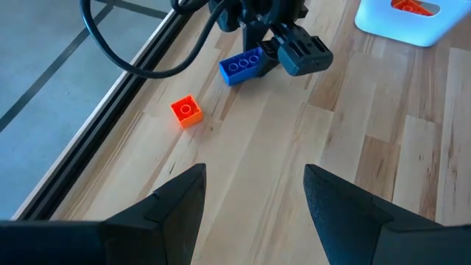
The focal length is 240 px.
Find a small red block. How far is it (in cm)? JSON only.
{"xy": [186, 110], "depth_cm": 31.8}
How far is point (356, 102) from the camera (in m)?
0.323
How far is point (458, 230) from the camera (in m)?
0.040
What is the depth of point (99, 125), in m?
0.316
